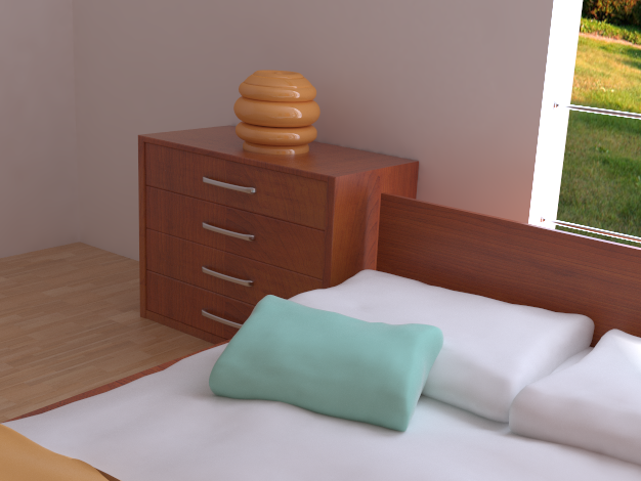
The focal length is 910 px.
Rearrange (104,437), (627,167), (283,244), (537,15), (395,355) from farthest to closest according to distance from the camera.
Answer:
(627,167) > (283,244) > (537,15) > (395,355) > (104,437)

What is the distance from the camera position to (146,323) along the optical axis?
3073 millimetres

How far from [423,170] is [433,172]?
38 mm

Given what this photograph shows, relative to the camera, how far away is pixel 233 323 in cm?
282

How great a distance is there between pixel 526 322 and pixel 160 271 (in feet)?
4.51

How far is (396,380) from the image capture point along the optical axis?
1.74 metres

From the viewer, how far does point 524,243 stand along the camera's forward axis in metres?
2.32

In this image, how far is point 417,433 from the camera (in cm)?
172

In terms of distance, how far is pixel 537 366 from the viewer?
193 cm

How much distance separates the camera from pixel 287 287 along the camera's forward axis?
2.67m

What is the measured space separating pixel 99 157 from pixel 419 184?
1562 mm

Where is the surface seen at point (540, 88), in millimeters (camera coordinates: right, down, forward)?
(608, -421, 2484)

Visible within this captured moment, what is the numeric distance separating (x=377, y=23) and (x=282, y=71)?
1.08 feet

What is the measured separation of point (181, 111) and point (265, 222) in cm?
93

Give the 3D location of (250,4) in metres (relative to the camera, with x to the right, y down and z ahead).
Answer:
(-0.23, -0.80, 3.11)

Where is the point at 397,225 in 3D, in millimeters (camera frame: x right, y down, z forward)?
(220, -42, 2568)

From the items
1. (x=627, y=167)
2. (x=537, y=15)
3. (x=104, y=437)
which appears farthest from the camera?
(x=627, y=167)

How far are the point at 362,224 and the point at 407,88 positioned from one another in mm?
464

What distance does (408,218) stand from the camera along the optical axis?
2540 mm

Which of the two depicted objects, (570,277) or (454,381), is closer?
(454,381)

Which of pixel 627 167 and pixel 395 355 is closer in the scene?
pixel 395 355

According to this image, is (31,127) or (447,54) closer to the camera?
(447,54)

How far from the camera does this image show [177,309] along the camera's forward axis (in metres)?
3.01
